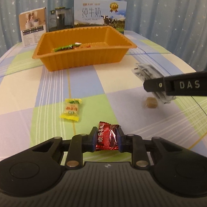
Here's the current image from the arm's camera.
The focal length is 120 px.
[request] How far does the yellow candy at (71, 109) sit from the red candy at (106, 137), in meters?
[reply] Roughly 0.083 meters
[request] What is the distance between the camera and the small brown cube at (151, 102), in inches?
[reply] Roughly 8.5 inches
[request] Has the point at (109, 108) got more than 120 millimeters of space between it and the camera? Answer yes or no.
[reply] Yes
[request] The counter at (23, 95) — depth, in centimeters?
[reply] Roughly 23.0 centimeters
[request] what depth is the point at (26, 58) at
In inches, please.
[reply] Roughly 14.1 inches
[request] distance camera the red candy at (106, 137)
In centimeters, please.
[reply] Roughly 14.6 centimeters
